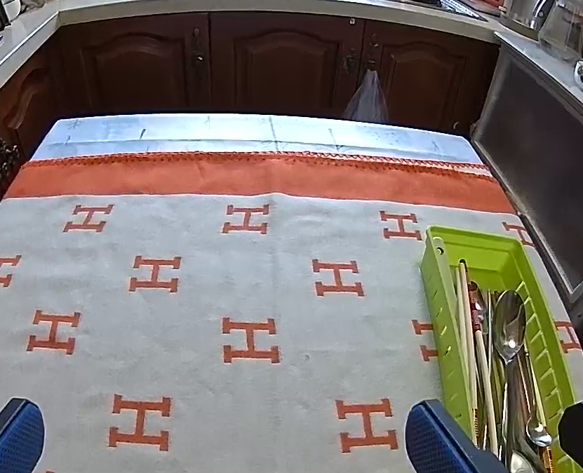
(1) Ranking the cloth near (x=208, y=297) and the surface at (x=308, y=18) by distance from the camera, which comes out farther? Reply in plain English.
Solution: The surface at (x=308, y=18) sits farther back.
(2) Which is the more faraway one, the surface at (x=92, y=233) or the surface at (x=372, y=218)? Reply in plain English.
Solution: The farther one is the surface at (x=372, y=218).
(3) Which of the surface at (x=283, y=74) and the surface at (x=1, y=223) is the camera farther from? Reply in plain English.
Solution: The surface at (x=283, y=74) is farther.
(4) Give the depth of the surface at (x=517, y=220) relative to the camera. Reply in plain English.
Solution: Roughly 52.9 centimetres.
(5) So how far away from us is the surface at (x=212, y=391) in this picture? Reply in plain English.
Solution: That's 31.5 centimetres.
